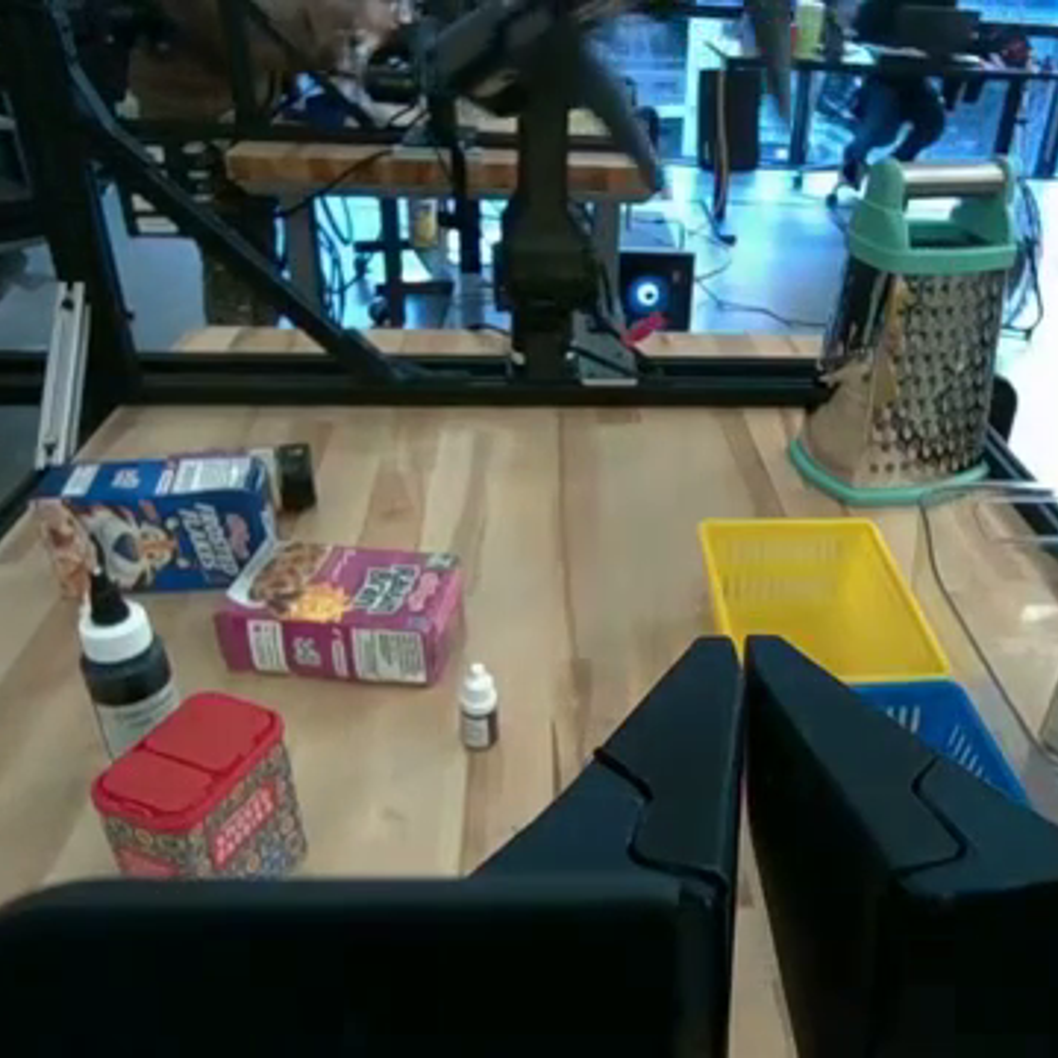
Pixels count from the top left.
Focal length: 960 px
Prompt: Would the pink carton at 336,612 mostly fit inside a crop of the image's right half?
Response: No

Prompt: Suppose the photo fades out column by column, beginning on the left. Is the pink carton at 336,612 gone before the middle of the picture?
Response: Yes

